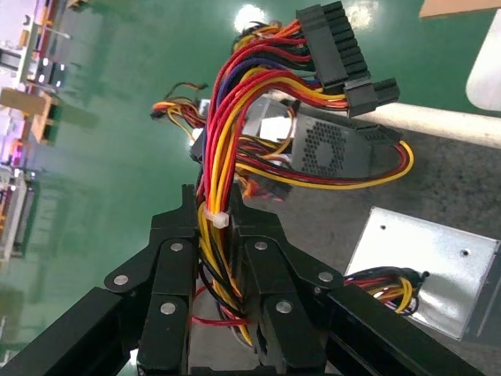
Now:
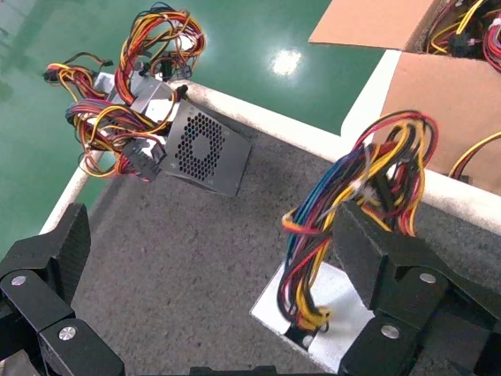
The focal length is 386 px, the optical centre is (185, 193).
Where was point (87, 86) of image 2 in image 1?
[194, 117]
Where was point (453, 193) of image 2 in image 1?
out of view
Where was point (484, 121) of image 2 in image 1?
out of view
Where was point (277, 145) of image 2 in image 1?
[402, 132]
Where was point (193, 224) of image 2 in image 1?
[325, 226]
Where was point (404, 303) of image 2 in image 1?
on the gripper
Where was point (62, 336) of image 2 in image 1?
on the gripper
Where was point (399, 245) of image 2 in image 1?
on the gripper
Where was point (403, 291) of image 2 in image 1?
on the gripper
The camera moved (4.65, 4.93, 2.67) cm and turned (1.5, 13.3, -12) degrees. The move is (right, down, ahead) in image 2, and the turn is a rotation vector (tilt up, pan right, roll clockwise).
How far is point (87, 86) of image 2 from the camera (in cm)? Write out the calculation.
Same point in image 1: (194, 117)
Lens distortion: small
With the camera's turn undone = (194, 117) rotated by (-1.5, -13.3, 12) degrees = (119, 120)
Disparity in y = 120 - 86 = 34 px
Pixels from centre = 120 - 193 = -73 px
Depth = (focal length * move down - pixels from centre * move ahead) / disparity = (386 * 4.93 - (-73) * 2.67) / 34 = (1902.98 - (-194.91)) / 34 = 2097.89 / 34 = 61.7 cm
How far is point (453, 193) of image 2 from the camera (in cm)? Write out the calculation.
Same point in image 1: out of view, so can't triangulate
Depth by eye: about 31.5 cm
